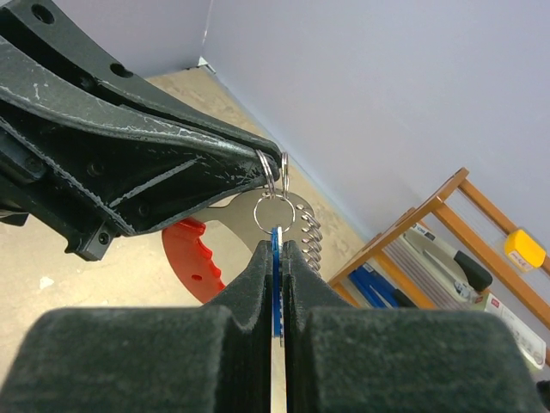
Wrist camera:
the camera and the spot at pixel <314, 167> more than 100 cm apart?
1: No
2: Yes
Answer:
1
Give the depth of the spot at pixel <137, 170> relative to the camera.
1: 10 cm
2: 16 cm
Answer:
2
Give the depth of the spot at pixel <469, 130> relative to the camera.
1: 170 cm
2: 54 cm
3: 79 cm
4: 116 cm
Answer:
2
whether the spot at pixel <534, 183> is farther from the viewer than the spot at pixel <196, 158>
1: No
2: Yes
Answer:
2
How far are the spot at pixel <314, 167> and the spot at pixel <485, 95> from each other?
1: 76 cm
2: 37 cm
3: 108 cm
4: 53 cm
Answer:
2
